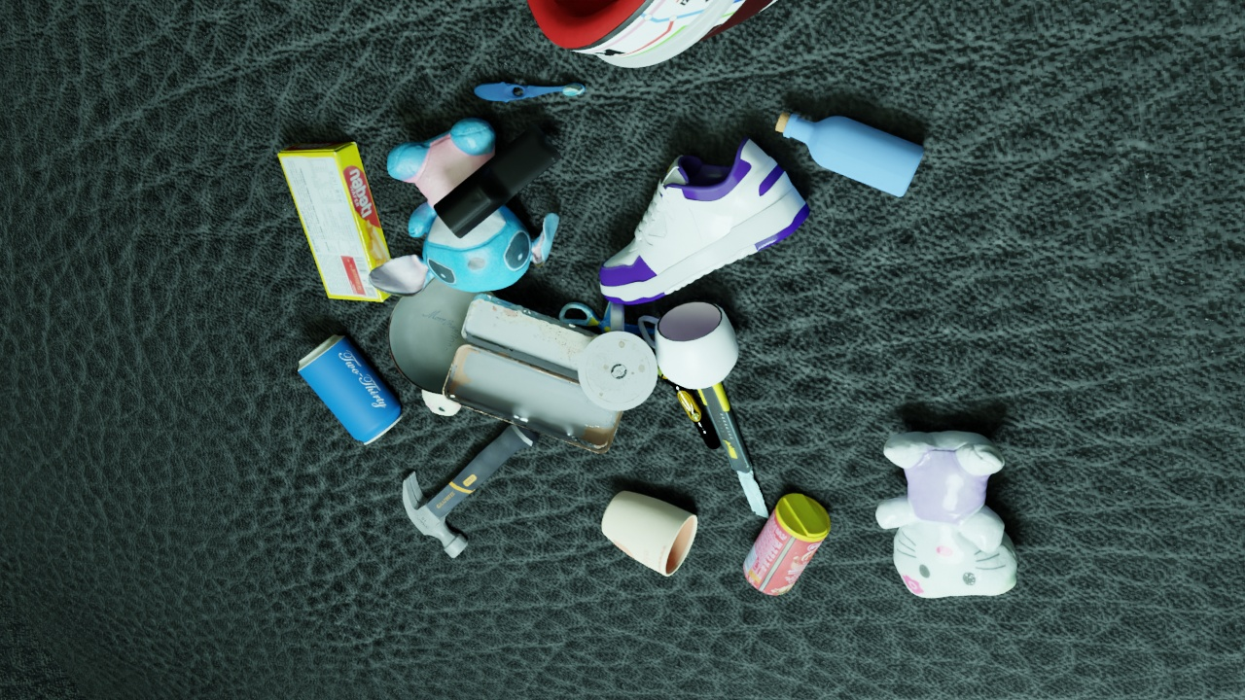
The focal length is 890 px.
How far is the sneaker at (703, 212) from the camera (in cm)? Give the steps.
Edge pixels: (600, 289), (799, 192)
True span across the line of sight ≈ 22.3 cm
Apparent span = sqrt((799 - 600)^2 + (289 - 192)^2) = 221 px
Depth = focal length * true span / apparent span = 890 * 22.3 / 221 = 89.8 cm
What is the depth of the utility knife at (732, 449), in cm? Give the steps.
Edge pixels: (710, 386), (762, 517)
True span across the line of sight ≈ 16.8 cm
Apparent span = sqrt((762 - 710)^2 + (517 - 386)^2) = 141 px
Depth = focal length * true span / apparent span = 890 * 16.8 / 141 = 106.0 cm
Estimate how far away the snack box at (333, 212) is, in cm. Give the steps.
Edge pixels: (315, 144), (363, 301)
True span across the line of sight ≈ 20.5 cm
Apparent span = sqrt((363 - 315)^2 + (301 - 144)^2) = 164 px
Depth = focal length * true span / apparent span = 890 * 20.5 / 164 = 111.2 cm
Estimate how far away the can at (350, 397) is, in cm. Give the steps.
Edge pixels: (316, 347), (386, 432)
True span across the line of sight ≈ 15.4 cm
Apparent span = sqrt((386 - 316)^2 + (432 - 347)^2) = 110 px
Depth = focal length * true span / apparent span = 890 * 15.4 / 110 = 124.6 cm
